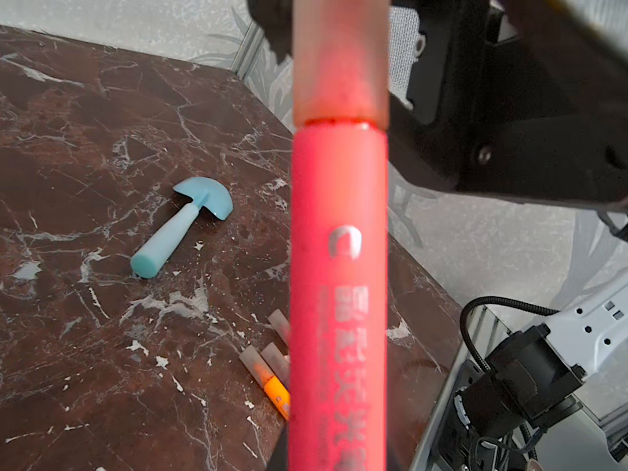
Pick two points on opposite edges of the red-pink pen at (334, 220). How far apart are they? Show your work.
Real size ≈ 1.4 cm
Edge pixels: (291, 220), (386, 221)
Apparent size = √((386 - 291)² + (221 - 220)²) = 95 px
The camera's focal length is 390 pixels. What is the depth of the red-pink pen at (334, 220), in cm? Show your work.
Depth = focal length × real size / apparent size = 390 × 1.4 / 95 = 5.7 cm
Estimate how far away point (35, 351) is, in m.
0.274
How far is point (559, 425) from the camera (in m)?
0.612
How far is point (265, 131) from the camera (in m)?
0.755
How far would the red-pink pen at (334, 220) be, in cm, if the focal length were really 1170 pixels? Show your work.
Depth = focal length × real size / apparent size = 1170 × 1.4 / 95 = 17.2 cm
